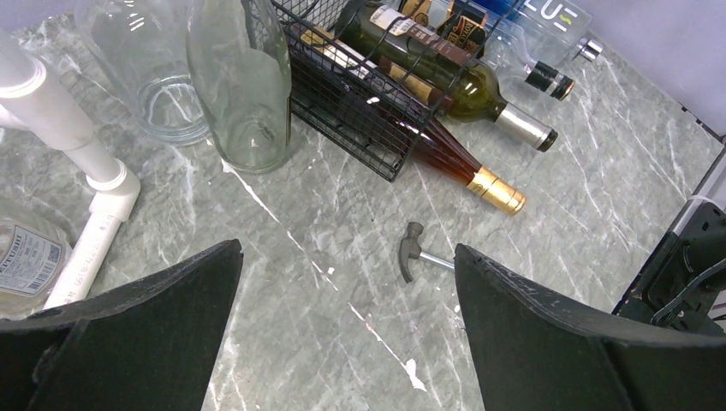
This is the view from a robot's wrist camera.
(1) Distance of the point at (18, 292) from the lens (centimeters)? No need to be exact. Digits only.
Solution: 30
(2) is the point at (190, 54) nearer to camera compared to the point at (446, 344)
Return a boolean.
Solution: True
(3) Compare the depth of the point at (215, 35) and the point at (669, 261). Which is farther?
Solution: point at (669, 261)
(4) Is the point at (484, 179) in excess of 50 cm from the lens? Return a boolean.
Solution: False
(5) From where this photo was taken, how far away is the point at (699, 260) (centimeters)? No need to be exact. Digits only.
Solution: 45
